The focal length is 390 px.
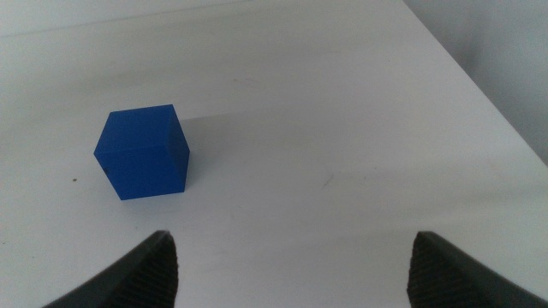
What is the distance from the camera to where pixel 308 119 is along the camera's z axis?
0.36 metres

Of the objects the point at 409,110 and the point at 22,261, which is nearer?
the point at 22,261

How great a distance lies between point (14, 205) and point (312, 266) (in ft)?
0.81

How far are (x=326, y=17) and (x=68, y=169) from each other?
1.219ft

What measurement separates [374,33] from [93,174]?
0.35m

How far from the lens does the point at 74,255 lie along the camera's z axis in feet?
0.90

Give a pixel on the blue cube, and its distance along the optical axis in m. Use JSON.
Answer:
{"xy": [141, 151], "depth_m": 0.276}

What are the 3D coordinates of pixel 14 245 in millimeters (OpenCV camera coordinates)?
(-190, 67, 284)

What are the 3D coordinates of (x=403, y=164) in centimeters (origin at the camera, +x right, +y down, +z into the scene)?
(10.3, 0.9, 30.8)

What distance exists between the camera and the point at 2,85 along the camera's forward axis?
1.534 ft

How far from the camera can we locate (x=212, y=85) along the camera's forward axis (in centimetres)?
42.5

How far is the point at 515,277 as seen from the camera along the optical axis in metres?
0.23

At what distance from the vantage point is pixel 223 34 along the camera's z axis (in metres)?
0.52

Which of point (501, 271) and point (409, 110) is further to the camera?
point (409, 110)

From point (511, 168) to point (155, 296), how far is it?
0.29 meters

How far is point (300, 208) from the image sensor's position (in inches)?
11.25

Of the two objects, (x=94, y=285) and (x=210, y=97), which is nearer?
(x=94, y=285)

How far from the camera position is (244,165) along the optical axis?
325 millimetres
